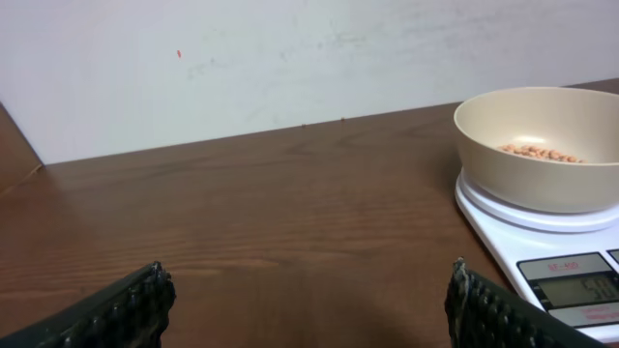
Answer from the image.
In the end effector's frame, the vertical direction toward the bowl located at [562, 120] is down.
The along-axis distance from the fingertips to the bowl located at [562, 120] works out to 25.9 cm.
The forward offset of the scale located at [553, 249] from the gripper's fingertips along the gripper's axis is 13.5 cm.
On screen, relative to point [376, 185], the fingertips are lower.
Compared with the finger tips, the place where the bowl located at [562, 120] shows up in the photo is higher.
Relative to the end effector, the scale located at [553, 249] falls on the right.
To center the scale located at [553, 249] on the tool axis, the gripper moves 20.3 cm right and 9.9 cm down.
